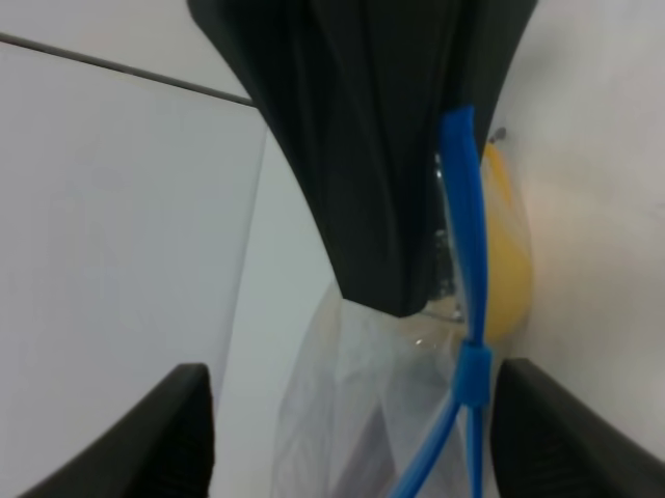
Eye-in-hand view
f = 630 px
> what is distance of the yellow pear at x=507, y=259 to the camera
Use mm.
240
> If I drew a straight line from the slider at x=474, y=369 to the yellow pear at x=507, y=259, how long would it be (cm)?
13.0
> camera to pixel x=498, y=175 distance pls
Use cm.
25.4
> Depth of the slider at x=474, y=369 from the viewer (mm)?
118
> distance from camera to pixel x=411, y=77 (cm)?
10.3
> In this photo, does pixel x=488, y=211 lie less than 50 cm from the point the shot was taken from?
yes
